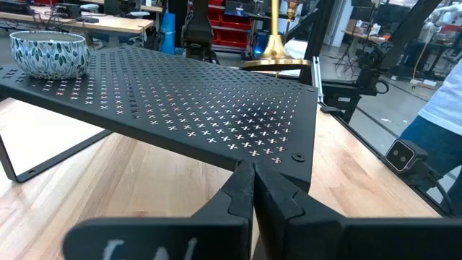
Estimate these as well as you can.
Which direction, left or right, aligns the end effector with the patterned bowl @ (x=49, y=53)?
left

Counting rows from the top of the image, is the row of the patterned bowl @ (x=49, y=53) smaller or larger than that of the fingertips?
smaller

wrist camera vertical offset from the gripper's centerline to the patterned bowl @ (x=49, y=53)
up: 5.1cm

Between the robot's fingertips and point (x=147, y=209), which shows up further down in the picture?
point (x=147, y=209)

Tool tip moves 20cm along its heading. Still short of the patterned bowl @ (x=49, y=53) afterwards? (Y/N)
N

